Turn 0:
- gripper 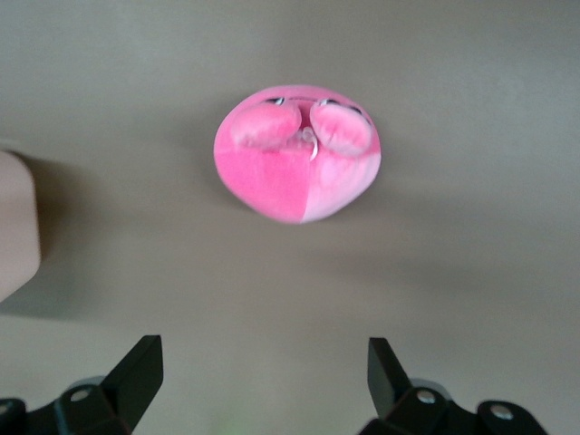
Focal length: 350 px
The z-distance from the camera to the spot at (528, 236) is 497 millimeters.
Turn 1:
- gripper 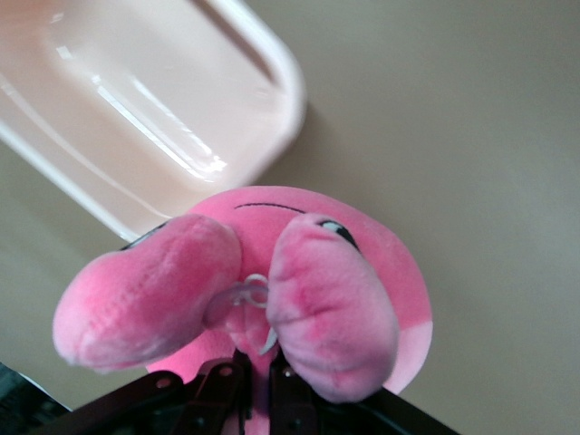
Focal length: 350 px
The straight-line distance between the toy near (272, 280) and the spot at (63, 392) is 774 millimeters.
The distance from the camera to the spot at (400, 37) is 378 millimeters.
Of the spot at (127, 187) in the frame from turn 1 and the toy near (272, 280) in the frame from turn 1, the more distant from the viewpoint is the spot at (127, 187) in the frame from turn 1.
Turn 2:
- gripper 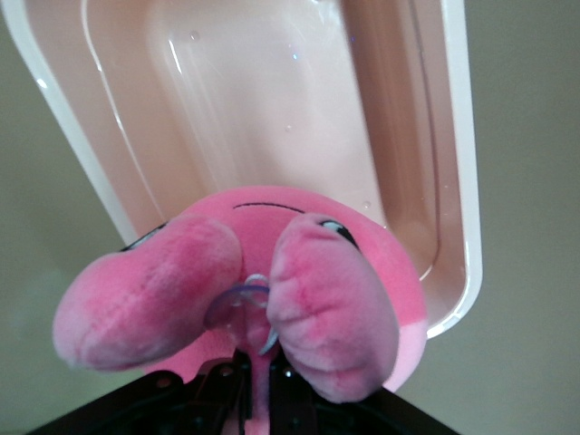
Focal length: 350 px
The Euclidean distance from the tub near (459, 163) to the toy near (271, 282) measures 163 millimeters.
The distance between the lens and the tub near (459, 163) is 216 millimeters.
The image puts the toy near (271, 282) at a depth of 109 millimeters.
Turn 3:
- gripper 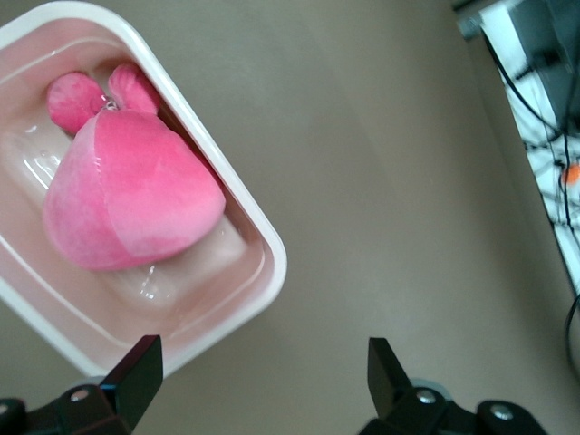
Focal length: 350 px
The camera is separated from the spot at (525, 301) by 646 millimeters.
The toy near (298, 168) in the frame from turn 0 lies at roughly 324 millimeters from the camera.
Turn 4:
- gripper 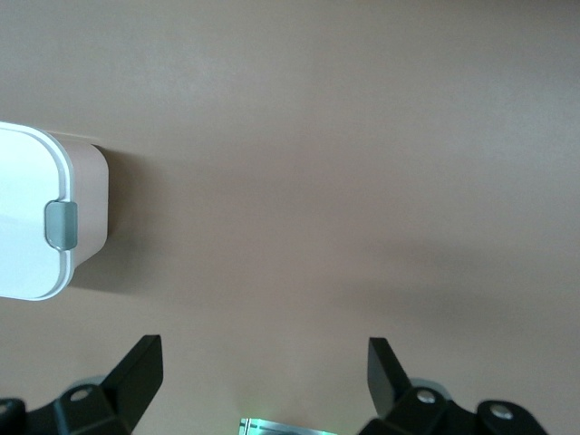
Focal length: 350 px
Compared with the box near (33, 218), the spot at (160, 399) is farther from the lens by 234 millimeters.
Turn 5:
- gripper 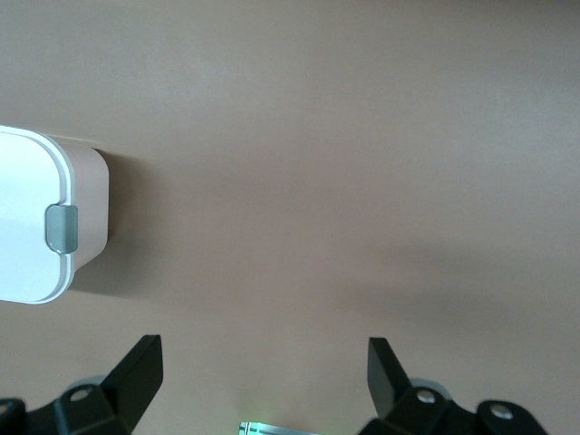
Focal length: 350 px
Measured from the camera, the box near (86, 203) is 503 millimeters away.
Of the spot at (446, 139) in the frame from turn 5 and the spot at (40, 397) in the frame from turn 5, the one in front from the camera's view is the spot at (446, 139) in the frame from turn 5.
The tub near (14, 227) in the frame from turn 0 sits 426 millimeters from the camera.
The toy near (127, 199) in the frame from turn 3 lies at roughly 319 millimeters from the camera.
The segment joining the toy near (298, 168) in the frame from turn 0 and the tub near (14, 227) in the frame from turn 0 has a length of 367 millimeters.
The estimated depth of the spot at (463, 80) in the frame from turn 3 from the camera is 527 millimeters.
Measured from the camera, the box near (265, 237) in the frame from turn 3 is 355 millimeters away.
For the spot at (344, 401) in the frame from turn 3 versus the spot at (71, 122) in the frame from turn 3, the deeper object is the spot at (344, 401) in the frame from turn 3.
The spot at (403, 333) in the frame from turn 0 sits 545 millimeters from the camera.
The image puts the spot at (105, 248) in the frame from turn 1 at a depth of 531 millimeters.
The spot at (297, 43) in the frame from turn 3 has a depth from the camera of 462 millimeters.
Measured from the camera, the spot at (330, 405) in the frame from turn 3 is 595 millimeters away.
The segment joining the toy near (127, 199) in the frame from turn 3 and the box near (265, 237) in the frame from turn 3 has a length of 133 millimeters.
